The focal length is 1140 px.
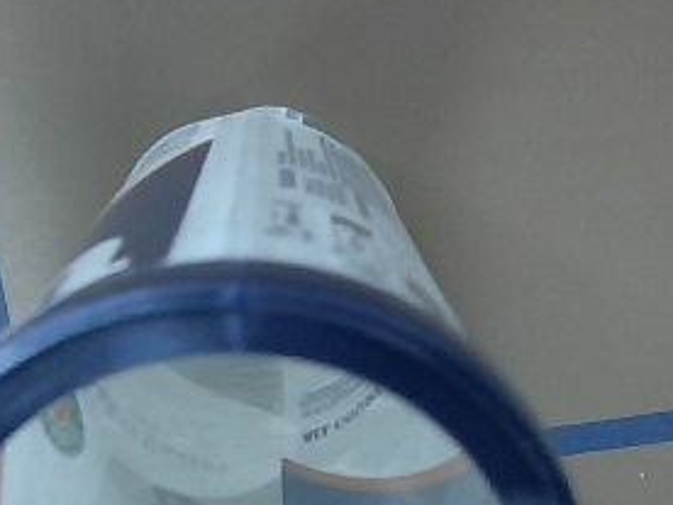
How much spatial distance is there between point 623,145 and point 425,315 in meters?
0.226

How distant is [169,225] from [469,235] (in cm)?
18.6

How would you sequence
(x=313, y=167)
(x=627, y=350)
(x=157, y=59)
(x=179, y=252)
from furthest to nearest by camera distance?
(x=627, y=350)
(x=157, y=59)
(x=313, y=167)
(x=179, y=252)

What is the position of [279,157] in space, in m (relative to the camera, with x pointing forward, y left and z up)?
(0.222, 0.011, 0.018)

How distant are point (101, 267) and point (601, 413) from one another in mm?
234

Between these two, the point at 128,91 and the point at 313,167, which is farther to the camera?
the point at 128,91

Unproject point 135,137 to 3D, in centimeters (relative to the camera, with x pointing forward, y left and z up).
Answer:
(31.8, 5.6, 3.2)

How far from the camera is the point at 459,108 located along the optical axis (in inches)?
12.66

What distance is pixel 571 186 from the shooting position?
0.329 metres

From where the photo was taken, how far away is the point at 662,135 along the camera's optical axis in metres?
0.327

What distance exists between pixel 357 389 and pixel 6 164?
0.130 metres

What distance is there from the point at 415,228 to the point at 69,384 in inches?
8.57

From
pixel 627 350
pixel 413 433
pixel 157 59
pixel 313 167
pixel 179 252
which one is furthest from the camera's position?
pixel 627 350

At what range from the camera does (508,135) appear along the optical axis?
1.064 feet

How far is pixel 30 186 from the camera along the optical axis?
1.045ft

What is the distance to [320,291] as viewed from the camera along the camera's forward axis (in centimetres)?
11.4

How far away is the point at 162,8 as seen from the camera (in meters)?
0.310

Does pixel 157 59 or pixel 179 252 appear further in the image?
pixel 157 59

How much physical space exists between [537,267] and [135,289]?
22.9 centimetres

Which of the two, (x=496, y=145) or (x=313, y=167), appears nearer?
(x=313, y=167)

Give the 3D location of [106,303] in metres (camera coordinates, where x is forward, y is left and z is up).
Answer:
(0.118, 0.024, -0.005)

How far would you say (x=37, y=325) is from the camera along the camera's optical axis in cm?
12.2

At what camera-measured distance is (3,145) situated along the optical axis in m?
0.316
